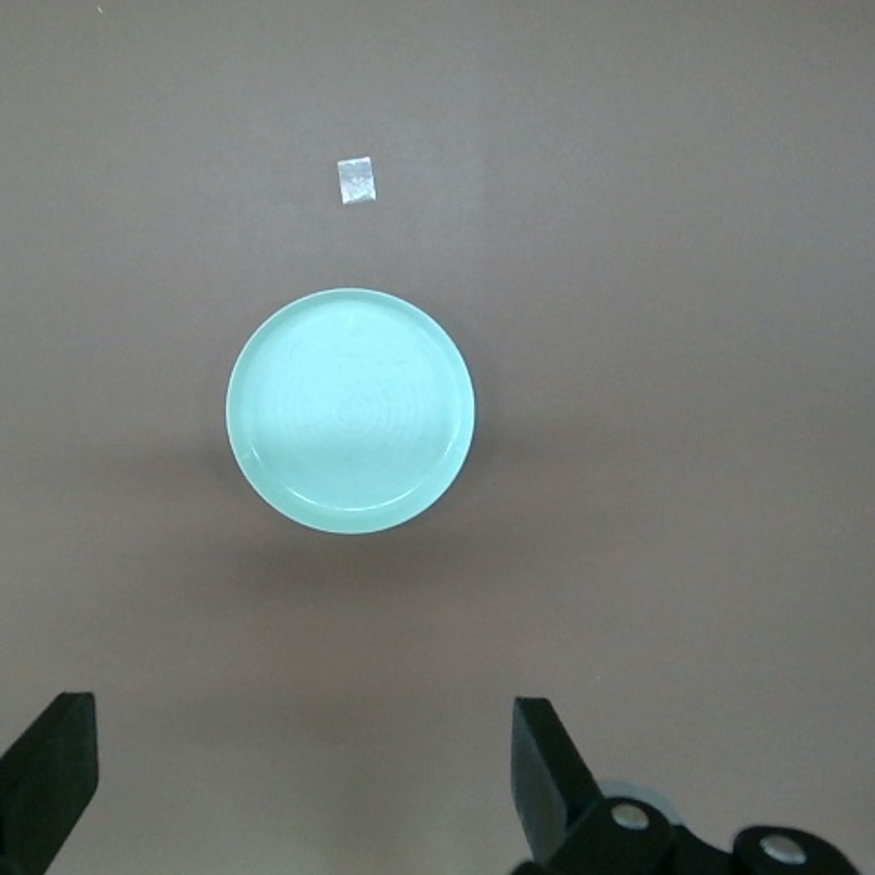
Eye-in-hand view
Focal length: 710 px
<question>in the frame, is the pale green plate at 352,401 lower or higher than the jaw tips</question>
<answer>higher</answer>
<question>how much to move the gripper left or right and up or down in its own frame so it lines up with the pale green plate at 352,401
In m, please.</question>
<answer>right: 0.010 m, up: 0.062 m</answer>
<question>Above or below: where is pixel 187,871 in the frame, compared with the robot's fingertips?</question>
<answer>below</answer>
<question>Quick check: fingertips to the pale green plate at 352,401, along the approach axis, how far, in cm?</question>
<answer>38.3 cm</answer>
